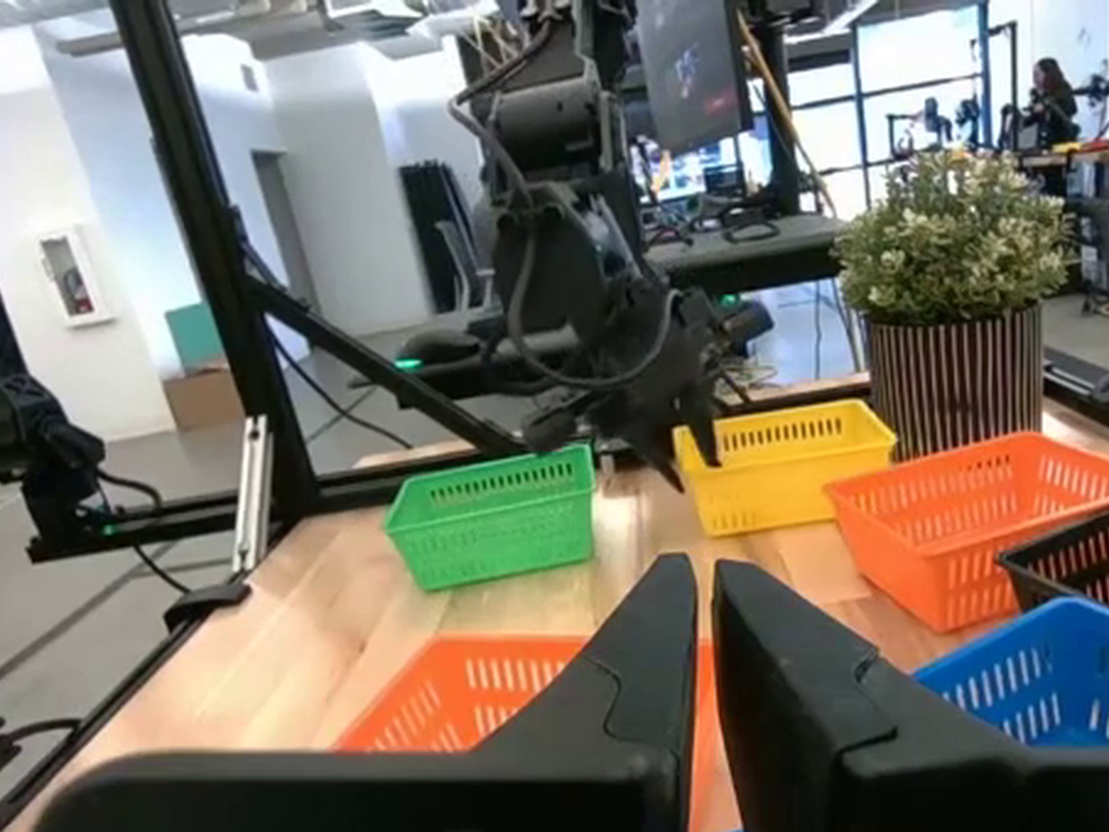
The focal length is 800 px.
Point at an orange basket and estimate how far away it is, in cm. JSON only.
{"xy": [938, 514], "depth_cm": 49.6}
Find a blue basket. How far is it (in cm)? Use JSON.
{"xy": [1078, 678], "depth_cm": 32.2}
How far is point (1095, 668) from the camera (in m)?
0.318
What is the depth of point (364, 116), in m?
4.401
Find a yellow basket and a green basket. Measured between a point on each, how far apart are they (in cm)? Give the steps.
Yellow basket: at (769, 492), depth ≈ 54.6 cm
Green basket: at (489, 519), depth ≈ 54.5 cm
Gap across the image ≈ 19.2 cm
Depth gap = 54.6 − 54.5 = 0.1 cm
Total distance = √(gap across the image² + depth gap²) = √(19.2² + 0.1²) = 19.2 cm
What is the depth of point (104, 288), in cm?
449.1
